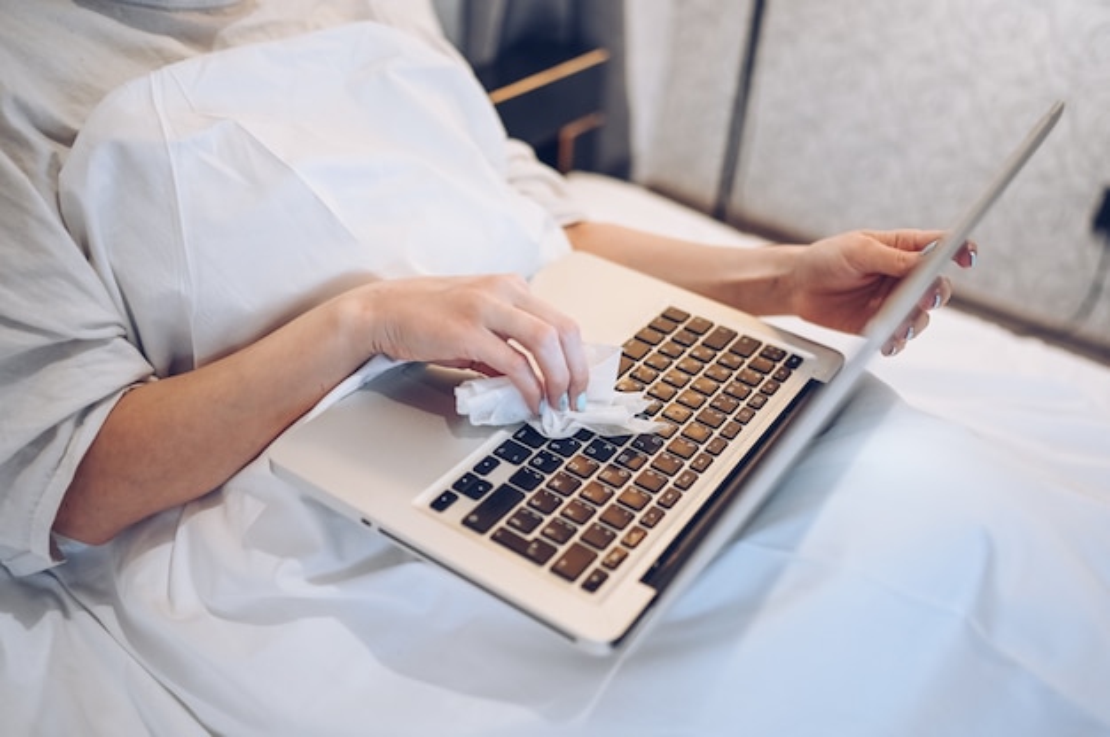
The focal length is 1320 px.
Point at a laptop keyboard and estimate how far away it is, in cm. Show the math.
Pixel: (633, 470)
Edges: (502, 544), (775, 346)
Span in the image = √((775 - 502)² + (544 - 346)²) = 337 px
True span ≈ 16.8 cm
Depth = focal length × true span / span in the image = 1320 × 16.8 / 337 = 65.8 cm
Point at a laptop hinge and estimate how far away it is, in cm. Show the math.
Pixel: (722, 498)
Edges: (651, 585), (816, 381)
Span in the image = √((816 - 651)² + (585 - 381)²) = 262 px
True span ≈ 12.5 cm
Depth = focal length × true span / span in the image = 1320 × 12.5 / 262 = 63.0 cm
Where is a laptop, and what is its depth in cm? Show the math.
Pixel: (594, 486)
Edges: (360, 523), (1057, 119)
Span in the image = √((1057 - 360)² + (523 - 119)²) = 806 px
True span ≈ 39.7 cm
Depth = focal length × true span / span in the image = 1320 × 39.7 / 806 = 65.0 cm
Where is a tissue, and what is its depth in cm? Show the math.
Pixel: (561, 420)
Edges: (456, 404), (649, 403)
Span in the image = √((649 - 456)² + (404 - 403)²) = 193 px
True span ≈ 9.8 cm
Depth = focal length × true span / span in the image = 1320 × 9.8 / 193 = 67.0 cm
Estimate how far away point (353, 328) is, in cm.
67.9
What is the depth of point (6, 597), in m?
0.711
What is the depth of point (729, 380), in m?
0.727
